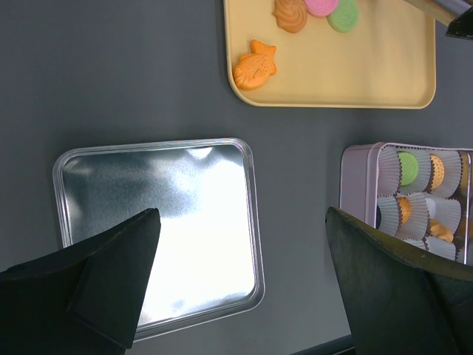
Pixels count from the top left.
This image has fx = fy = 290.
Input: To reach the irregular orange cookie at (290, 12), which vertical direction in the picture must the orange fish travel?
Output: up
Input: The orange fish narrower than 81 mm?
Output: Yes
